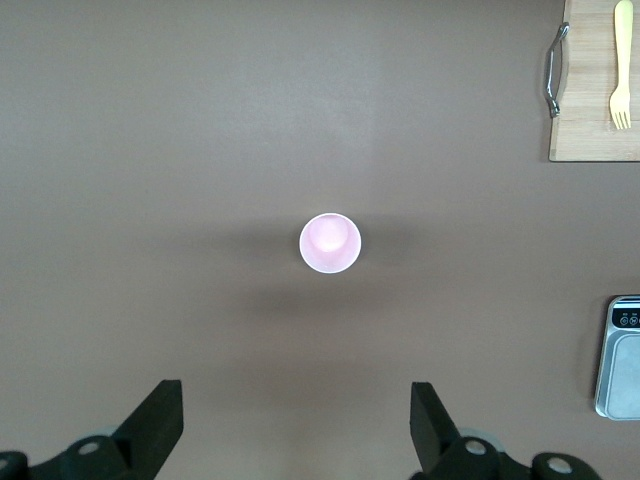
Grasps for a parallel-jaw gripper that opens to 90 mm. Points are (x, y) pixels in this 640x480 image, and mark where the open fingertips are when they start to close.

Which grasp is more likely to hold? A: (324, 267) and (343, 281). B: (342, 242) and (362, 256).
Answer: B

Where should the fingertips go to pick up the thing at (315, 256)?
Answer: [[298, 249], [361, 234]]

